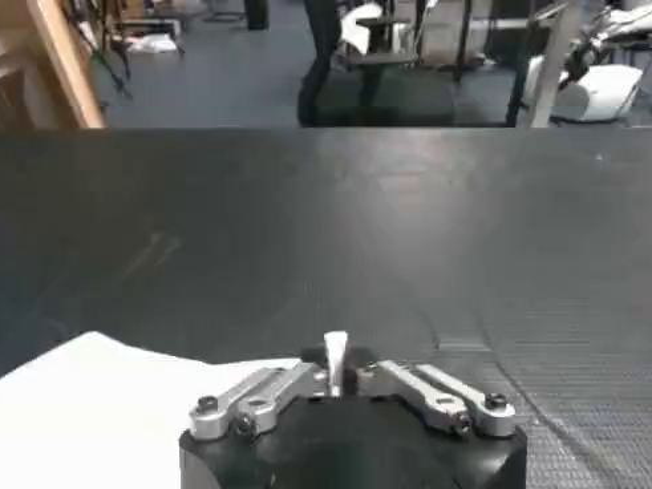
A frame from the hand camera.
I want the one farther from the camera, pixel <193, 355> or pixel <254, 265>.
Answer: pixel <254, 265>
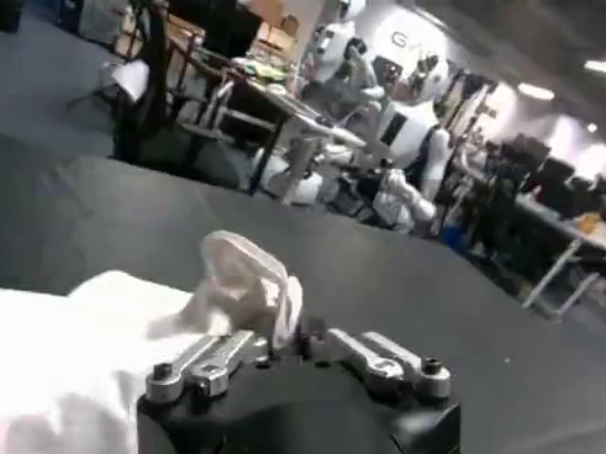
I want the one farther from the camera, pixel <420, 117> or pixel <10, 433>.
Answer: pixel <420, 117>
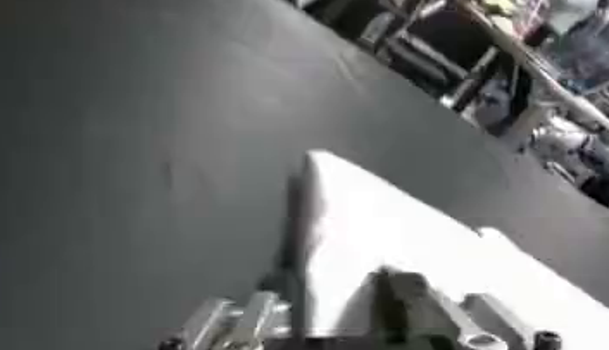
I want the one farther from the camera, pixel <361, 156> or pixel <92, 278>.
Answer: pixel <361, 156>
